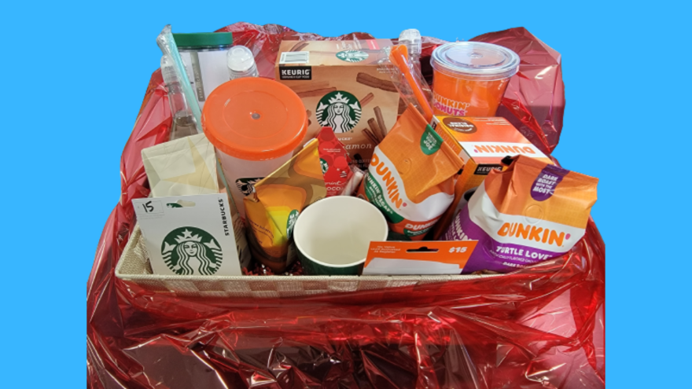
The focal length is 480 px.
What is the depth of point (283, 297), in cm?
49.1
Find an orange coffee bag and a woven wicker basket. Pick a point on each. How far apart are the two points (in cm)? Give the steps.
Orange coffee bag: at (411, 176), depth ≈ 48.8 cm
Woven wicker basket: at (248, 284), depth ≈ 46.9 cm
Offset across the image ≈ 19.3 cm
Depth offset = 48.8 - 46.9 = 1.9 cm
Total distance = sqrt(offset across the image^2 + depth offset^2) = sqrt(19.3^2 + 1.9^2) = 19.4 cm
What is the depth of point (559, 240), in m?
0.466
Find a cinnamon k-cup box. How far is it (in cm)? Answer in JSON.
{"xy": [343, 89], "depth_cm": 55.9}
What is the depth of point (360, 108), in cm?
57.7
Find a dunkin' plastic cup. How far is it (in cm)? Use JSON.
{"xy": [252, 130], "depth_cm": 47.2}
